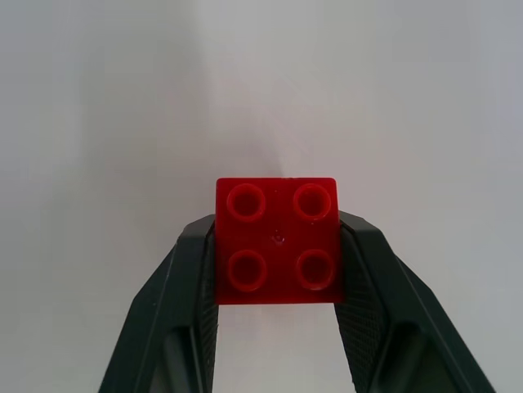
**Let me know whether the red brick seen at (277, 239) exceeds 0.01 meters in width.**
yep

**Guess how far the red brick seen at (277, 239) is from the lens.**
approx. 3.1 inches

